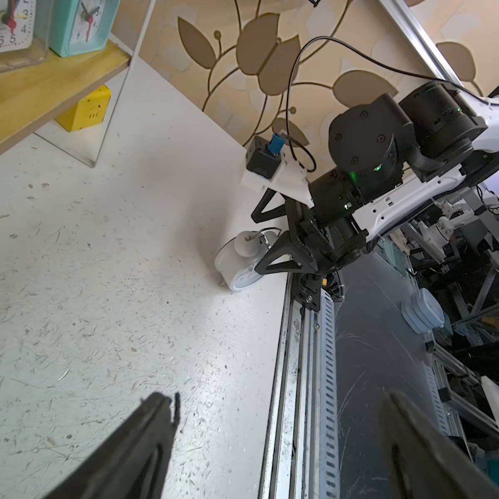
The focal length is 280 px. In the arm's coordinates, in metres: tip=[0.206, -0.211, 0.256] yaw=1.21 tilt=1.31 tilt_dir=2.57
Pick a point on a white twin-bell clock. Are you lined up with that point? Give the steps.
White twin-bell clock: pixel (237, 267)
Going straight down, the gripper lands at: (102, 486)
Gap right in the picture ≈ 0.072 m
Gap up in the picture ≈ 0.225 m
Picture right, in the arm's axes = (cos(yaw), sin(yaw)) = (cos(1.21), sin(1.21)) = (0.353, 0.936)
Picture up, in the arm's axes = (-sin(yaw), cos(yaw)) = (-0.936, 0.353)
Move = gap right · picture right + gap up · picture up = 0.072 · (0.353, 0.936) + 0.225 · (-0.936, 0.353) = (-0.185, 0.147) m
New position = tip + move = (0.206, -0.211) + (-0.185, 0.147) = (0.021, -0.064) m
Length of the move = √((-0.185)² + 0.147²) = 0.236 m
Lined up (within 0.02 m)? 0.236 ≥ 0.02, so no
